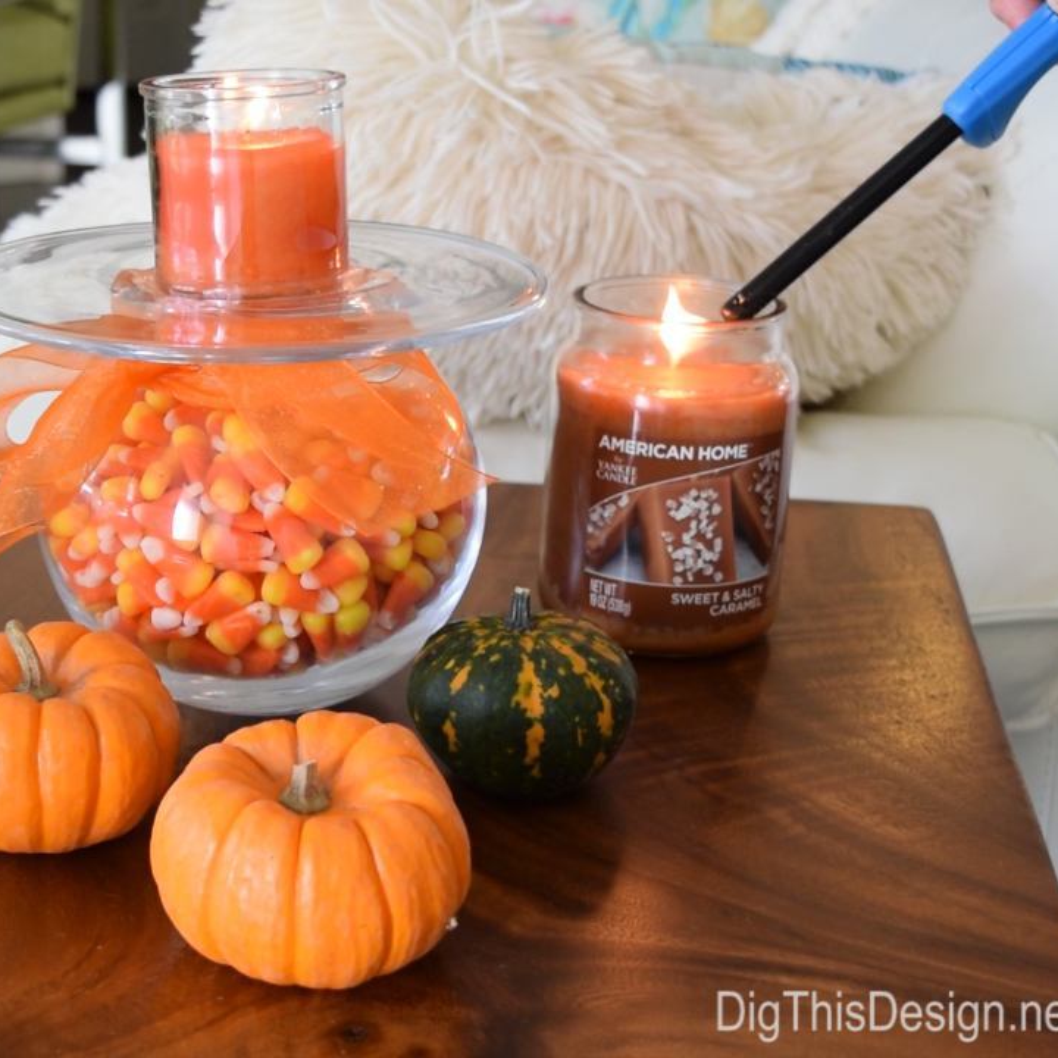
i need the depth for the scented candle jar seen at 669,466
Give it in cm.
roughly 105.5 centimetres
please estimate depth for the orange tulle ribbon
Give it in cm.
roughly 95.5 centimetres
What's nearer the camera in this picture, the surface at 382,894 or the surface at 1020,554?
the surface at 382,894
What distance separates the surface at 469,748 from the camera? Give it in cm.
roughly 95.7 centimetres
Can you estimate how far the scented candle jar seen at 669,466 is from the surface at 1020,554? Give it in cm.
roughly 41.9 centimetres
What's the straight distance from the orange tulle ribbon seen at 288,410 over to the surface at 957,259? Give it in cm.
roughly 75.1 centimetres
